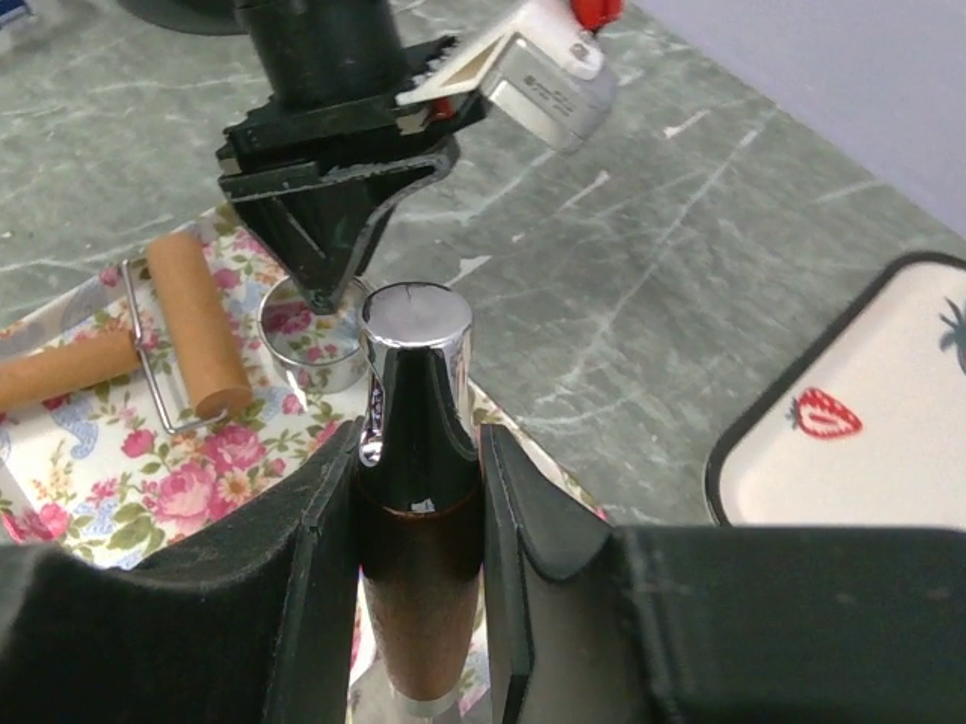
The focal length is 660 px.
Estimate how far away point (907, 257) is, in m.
0.414
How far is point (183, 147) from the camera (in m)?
0.433
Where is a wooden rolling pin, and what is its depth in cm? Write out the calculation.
Position in the image: (209, 355)
Opposite edges: (168, 334), (229, 316)
Size in the image = √((229 − 168)² + (334 − 316)²) = 64 px
True size ≈ 3.1 cm
Distance from the camera = focal length × true size / size in the image = 660 × 3.1 / 64 = 32.0 cm
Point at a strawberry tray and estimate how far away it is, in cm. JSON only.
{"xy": [915, 426], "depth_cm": 37.0}
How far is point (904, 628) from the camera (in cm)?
3.1
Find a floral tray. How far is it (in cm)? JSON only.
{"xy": [101, 486], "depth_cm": 32.1}
